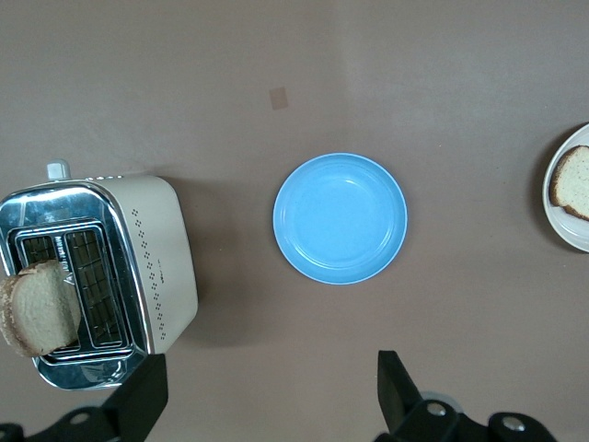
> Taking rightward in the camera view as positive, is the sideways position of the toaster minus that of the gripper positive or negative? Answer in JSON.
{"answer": "negative"}
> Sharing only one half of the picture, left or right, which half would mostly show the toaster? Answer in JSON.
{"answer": "left"}
